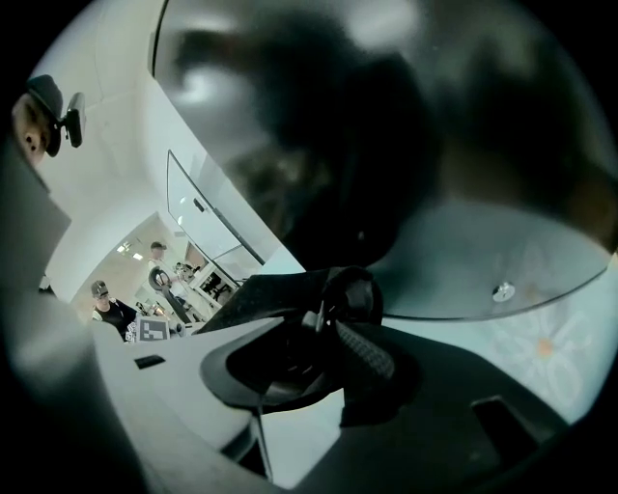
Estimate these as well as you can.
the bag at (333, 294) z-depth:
4.3 in.
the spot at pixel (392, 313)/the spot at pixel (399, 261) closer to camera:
The spot at pixel (399, 261).
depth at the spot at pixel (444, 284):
3.6 in.
